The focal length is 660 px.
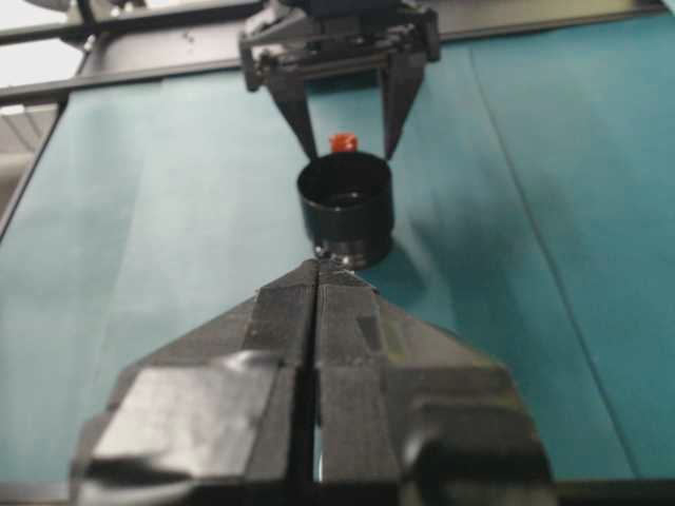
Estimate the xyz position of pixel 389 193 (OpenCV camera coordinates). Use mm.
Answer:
(28, -66, 486)

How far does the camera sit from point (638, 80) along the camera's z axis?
0.68m

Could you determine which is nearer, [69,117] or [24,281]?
[24,281]

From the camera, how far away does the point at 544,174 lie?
58.0cm

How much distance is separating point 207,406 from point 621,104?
0.68m

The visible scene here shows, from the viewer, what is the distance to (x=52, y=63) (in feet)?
2.91

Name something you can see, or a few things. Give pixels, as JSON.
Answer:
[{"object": "holder", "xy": [346, 199]}]

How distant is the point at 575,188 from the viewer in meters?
0.56

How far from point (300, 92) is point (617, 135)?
12.90 inches

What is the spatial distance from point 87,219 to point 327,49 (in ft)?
0.98

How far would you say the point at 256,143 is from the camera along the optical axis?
0.67m

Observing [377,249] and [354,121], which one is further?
[354,121]

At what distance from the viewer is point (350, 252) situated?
1.647 feet

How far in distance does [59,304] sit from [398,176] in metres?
0.31

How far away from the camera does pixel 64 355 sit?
48.3 centimetres

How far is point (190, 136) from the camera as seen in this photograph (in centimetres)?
69.4

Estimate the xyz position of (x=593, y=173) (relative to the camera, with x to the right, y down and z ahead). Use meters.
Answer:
(0.212, -0.097, 0.576)

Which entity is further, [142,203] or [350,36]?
[142,203]
